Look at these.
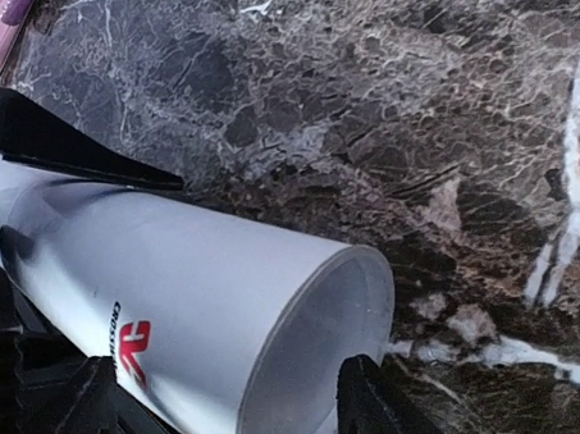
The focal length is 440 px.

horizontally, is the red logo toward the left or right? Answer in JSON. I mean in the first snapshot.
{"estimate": "left"}
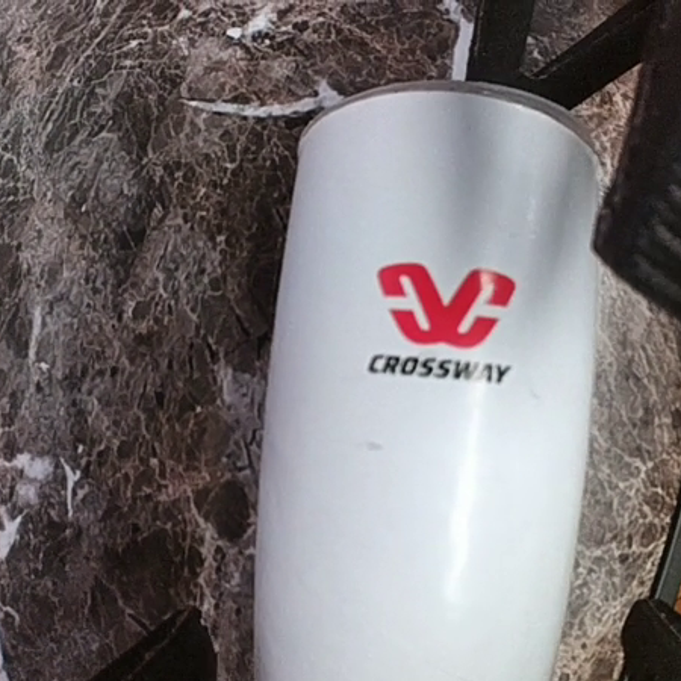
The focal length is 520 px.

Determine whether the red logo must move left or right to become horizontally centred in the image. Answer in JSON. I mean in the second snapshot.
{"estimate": "left"}
